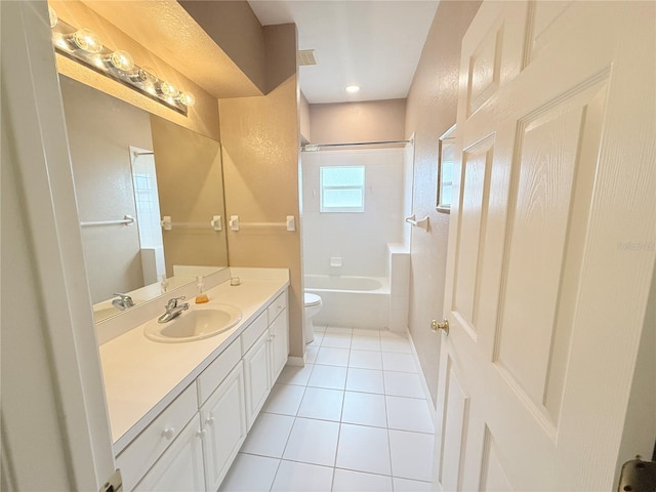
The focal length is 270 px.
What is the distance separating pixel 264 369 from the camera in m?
1.74

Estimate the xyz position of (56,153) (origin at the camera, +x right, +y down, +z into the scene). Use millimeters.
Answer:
(-361, -123, 356)

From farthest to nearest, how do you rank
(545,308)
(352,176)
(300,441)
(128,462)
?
(352,176), (300,441), (128,462), (545,308)

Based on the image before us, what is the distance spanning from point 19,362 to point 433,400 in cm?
204

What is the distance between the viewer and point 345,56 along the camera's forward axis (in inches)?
90.4

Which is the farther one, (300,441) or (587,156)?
(300,441)

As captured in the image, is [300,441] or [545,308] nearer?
[545,308]

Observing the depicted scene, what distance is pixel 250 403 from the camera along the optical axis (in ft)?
5.03

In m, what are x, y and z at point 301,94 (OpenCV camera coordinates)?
(-0.30, -1.76, 3.11)

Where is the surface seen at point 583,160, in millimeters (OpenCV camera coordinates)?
(405, -135, 424)

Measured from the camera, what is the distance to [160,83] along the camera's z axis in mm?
1497

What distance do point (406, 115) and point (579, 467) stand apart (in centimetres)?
342

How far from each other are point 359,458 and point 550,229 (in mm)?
1623

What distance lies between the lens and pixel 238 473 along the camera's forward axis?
143cm

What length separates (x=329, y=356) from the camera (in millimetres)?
2525

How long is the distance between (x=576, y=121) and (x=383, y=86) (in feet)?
9.61

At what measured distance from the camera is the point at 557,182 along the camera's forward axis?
478mm

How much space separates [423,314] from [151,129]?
2183 millimetres

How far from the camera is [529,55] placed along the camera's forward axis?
56cm

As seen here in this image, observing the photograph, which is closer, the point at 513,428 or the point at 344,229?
the point at 513,428

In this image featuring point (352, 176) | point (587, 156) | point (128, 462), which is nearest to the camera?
point (587, 156)

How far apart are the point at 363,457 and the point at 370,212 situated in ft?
8.83

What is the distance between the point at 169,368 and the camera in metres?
1.00
